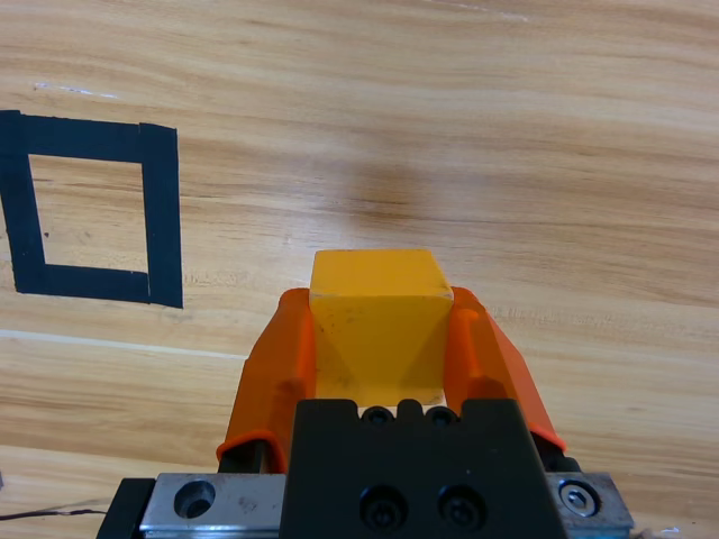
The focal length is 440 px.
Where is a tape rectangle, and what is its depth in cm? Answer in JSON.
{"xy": [92, 211], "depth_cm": 24.3}
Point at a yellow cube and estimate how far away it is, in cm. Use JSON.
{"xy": [382, 320], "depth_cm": 12.9}
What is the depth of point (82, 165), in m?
0.235
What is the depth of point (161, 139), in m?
0.229
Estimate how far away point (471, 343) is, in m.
0.112
